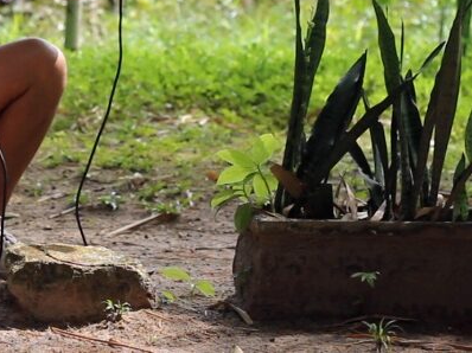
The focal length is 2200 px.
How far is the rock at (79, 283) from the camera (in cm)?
564.1
